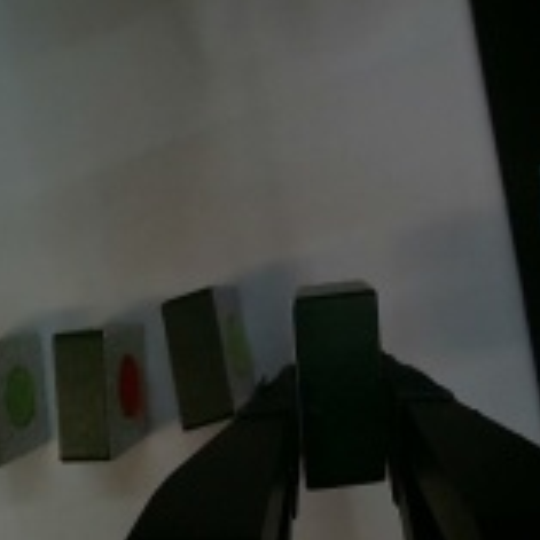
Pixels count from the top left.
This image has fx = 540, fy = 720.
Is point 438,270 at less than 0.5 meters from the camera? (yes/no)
Yes
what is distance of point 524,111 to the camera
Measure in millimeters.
208 millimeters
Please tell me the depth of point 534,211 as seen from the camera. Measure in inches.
8.1 inches
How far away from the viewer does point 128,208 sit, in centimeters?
23.7 centimeters
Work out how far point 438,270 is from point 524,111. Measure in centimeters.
5.7 centimeters
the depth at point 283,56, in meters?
0.226 meters
